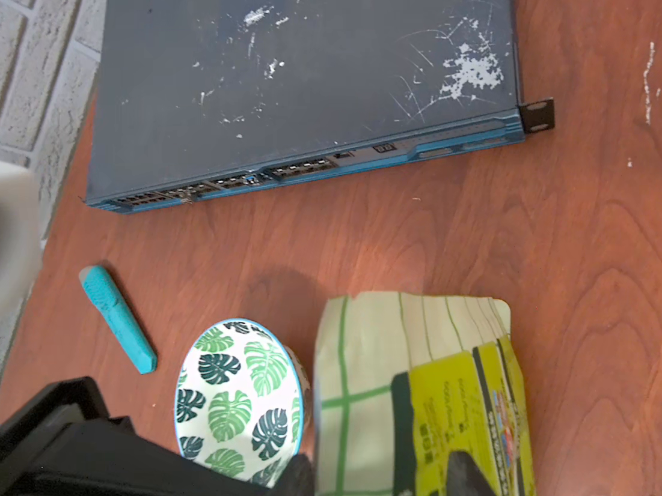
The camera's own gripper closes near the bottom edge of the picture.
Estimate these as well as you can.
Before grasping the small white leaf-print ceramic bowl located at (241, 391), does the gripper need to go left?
yes
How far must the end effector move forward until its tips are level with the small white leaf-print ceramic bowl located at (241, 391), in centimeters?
19.9 cm along the approach axis.
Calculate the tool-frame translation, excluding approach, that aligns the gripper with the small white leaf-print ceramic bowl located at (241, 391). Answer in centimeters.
Go 12.6 cm to the left and 17.2 cm down.
